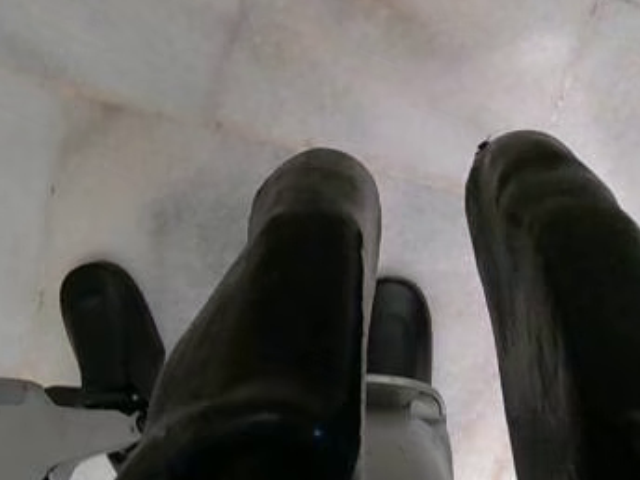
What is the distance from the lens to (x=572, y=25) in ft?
2.007

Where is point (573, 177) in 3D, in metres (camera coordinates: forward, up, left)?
(0.090, 0.008, -0.030)

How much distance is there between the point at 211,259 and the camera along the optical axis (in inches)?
25.98

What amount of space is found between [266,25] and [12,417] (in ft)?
1.181

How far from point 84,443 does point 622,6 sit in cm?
52.7

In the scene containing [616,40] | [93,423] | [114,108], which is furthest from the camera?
[114,108]

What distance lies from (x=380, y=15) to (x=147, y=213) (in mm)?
255

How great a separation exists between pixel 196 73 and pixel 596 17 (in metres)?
0.334

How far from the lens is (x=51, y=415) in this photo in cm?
50.1

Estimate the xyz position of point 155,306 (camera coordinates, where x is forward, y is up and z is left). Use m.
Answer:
(0.672, -0.057, 0.140)

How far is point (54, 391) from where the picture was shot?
53.0 centimetres

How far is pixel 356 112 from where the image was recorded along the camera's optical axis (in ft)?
2.087

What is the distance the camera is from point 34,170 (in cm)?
67.4

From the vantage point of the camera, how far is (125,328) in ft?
2.125

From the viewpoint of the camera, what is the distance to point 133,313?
657mm

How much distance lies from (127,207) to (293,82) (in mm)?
175

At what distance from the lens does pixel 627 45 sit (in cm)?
60.8

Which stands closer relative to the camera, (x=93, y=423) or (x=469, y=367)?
(x=93, y=423)

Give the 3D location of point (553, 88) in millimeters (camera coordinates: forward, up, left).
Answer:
(616, 125, -192)

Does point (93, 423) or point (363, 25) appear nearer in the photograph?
point (93, 423)

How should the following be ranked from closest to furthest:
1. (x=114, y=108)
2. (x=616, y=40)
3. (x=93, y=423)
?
(x=93, y=423) < (x=616, y=40) < (x=114, y=108)

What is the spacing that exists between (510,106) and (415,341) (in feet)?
0.684
